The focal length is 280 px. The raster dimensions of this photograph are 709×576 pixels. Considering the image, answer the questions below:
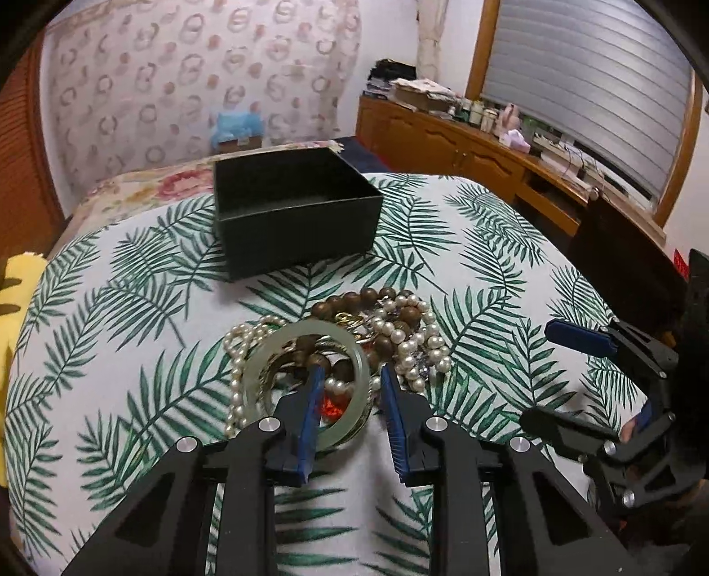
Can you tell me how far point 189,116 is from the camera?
1379 millimetres

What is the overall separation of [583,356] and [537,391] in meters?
0.09

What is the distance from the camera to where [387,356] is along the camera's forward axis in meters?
0.15

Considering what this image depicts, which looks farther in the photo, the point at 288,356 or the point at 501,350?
the point at 501,350

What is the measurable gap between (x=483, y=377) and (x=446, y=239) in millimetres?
160

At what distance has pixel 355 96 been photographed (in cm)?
187.2

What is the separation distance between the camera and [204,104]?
138.6 centimetres

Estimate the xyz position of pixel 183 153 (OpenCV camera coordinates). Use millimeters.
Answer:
(-1215, -981, 1532)

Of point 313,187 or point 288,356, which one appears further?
point 313,187

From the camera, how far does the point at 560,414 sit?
0.09 meters

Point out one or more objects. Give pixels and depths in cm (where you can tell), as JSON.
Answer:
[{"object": "wooden sideboard", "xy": [466, 145], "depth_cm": 126.4}, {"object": "open black box", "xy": [295, 208], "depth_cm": 18.2}, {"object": "yellow plush toy", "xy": [12, 289]}, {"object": "pale green jade bangle", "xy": [263, 352]}]

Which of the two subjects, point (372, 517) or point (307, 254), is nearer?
point (372, 517)

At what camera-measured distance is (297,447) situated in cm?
6.8

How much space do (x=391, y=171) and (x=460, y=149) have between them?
512 mm

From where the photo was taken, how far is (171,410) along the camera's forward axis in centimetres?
12.5

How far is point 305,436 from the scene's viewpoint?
73 mm

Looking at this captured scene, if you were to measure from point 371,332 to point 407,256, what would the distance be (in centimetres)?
11.0

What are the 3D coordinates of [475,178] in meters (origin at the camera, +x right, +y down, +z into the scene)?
(0.634, -0.584, 1.281)
